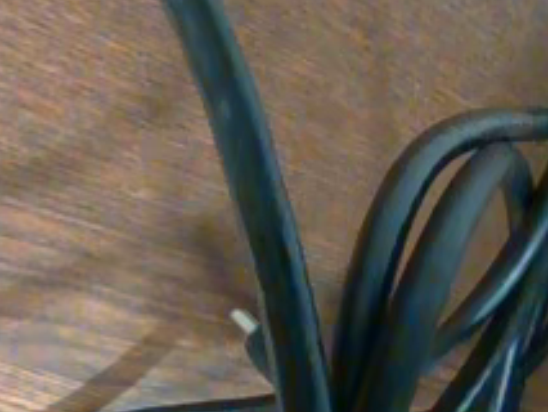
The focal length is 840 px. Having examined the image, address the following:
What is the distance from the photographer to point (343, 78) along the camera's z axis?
224 millimetres

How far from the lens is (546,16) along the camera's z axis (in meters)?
0.242

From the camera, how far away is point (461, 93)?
0.774 ft

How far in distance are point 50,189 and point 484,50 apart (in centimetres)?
12.3

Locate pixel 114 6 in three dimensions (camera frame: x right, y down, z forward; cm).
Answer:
(-3.6, -4.6, 20.4)

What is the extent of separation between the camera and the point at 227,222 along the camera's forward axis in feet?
0.717

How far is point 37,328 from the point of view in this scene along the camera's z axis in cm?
20.6

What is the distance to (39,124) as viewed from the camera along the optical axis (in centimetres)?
20.1

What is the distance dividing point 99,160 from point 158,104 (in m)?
0.020

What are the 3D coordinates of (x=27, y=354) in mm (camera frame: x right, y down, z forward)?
(-60, 36, 206)

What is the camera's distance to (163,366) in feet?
0.713

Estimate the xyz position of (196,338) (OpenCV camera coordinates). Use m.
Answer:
(-0.020, 0.035, 0.219)

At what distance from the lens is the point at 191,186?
21.4cm

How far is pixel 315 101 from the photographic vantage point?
0.222 meters
